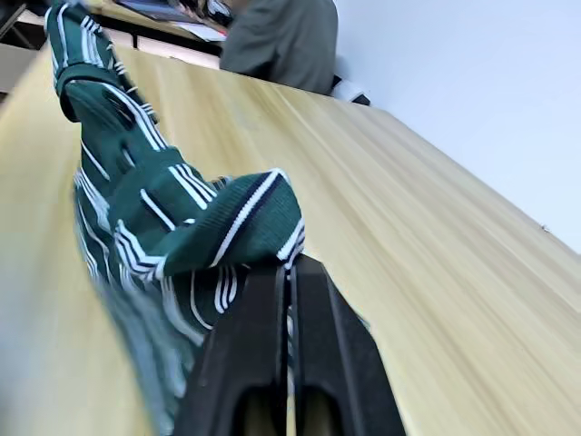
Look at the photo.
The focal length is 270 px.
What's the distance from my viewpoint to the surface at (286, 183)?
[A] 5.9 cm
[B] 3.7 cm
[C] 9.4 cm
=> C
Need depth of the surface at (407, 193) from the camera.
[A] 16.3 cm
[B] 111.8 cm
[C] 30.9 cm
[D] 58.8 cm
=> D
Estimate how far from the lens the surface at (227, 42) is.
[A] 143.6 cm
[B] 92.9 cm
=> B
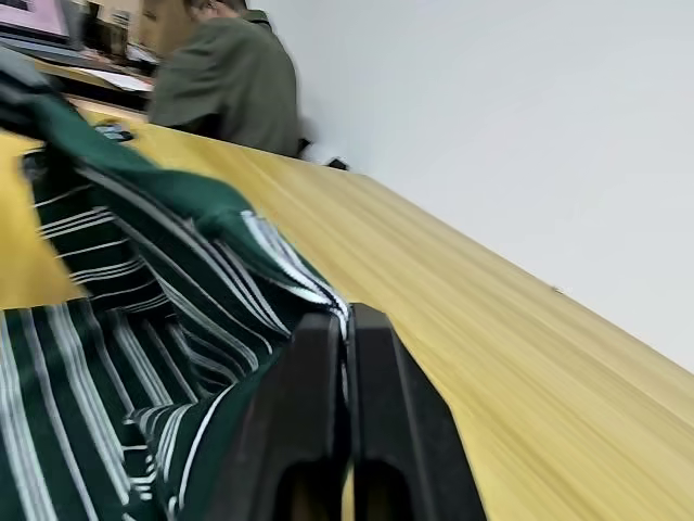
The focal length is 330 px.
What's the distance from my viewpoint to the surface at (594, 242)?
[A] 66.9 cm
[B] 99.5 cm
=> A
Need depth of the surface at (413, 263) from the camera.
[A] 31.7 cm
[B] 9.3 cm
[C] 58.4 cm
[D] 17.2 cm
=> C
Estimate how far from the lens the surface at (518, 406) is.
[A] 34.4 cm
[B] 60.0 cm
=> A
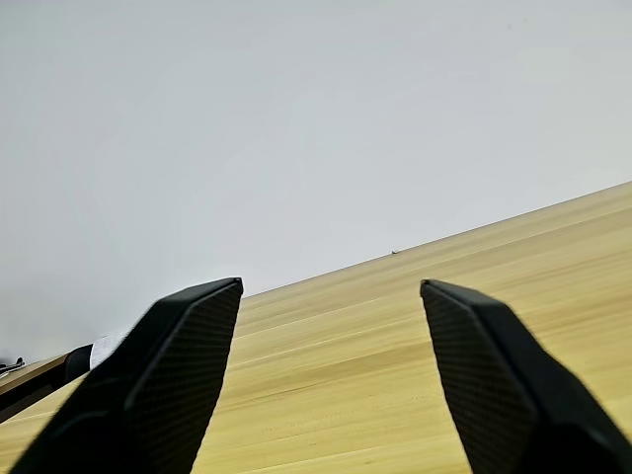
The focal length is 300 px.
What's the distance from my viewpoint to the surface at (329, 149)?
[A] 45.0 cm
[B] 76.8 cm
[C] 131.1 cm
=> B
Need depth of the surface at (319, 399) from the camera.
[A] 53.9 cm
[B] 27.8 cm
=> B
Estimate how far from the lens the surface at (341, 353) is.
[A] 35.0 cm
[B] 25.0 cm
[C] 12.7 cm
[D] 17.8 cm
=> A
